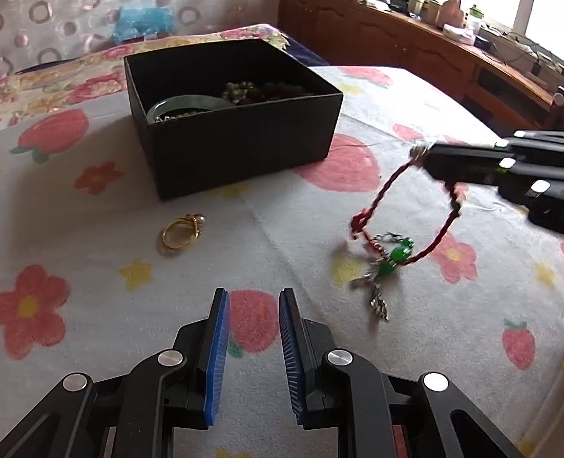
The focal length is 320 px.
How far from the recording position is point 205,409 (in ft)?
0.218

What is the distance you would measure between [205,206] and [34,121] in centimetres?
22.8

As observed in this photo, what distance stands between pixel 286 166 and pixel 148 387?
0.177 metres

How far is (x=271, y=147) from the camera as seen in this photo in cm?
19.5

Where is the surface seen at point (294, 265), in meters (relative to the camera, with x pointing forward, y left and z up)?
(0.170, -0.007, -0.020)

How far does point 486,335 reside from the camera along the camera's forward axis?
6.04 inches

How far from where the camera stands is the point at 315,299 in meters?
0.158

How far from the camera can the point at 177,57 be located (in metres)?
0.226

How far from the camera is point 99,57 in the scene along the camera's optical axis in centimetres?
98.5

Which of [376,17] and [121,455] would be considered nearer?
[121,455]

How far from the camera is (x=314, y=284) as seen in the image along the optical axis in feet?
0.537

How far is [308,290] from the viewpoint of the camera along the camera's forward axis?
161mm

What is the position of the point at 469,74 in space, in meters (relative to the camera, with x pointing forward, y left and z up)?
(1.024, -0.795, 0.626)

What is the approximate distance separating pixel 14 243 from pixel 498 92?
4.785 ft

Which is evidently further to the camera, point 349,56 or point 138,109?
point 349,56

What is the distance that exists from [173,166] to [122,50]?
1258 millimetres

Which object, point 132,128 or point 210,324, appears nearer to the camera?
point 210,324
